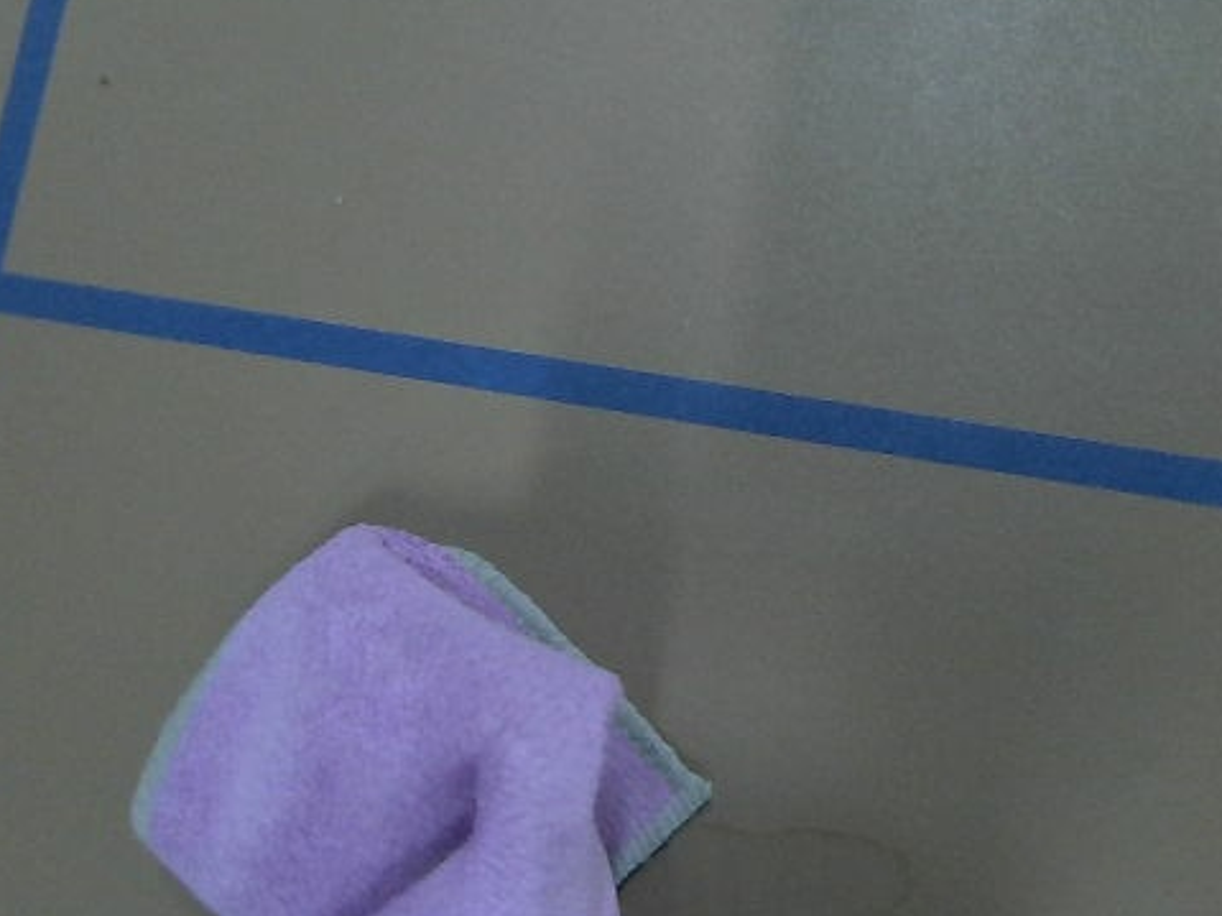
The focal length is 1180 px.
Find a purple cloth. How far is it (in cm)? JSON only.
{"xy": [406, 792], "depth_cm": 20.6}
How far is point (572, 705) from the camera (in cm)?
19.6
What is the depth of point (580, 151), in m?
0.28
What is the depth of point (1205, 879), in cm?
24.8
